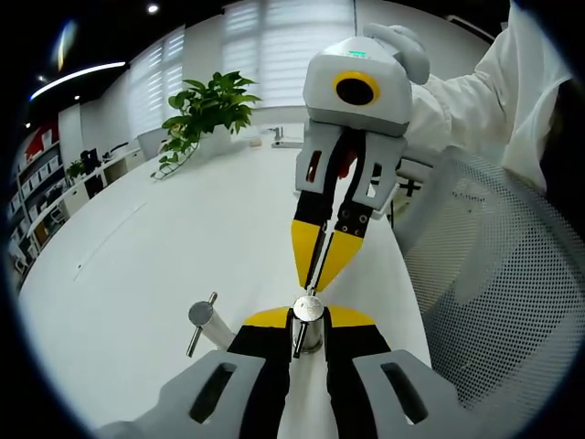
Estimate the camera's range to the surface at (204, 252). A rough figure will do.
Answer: 24 cm
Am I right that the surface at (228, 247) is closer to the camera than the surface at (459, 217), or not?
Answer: No
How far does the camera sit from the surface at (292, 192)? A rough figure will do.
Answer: 39 cm
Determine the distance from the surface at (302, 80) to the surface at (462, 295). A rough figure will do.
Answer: 233 cm
